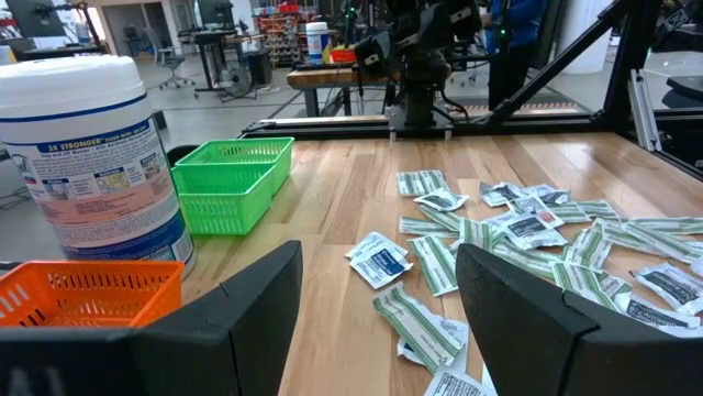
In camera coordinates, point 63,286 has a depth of 32.0 cm.
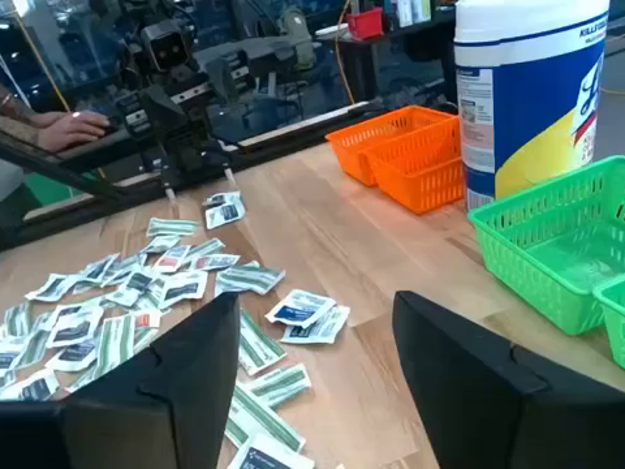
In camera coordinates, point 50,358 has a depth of 40.2 cm.
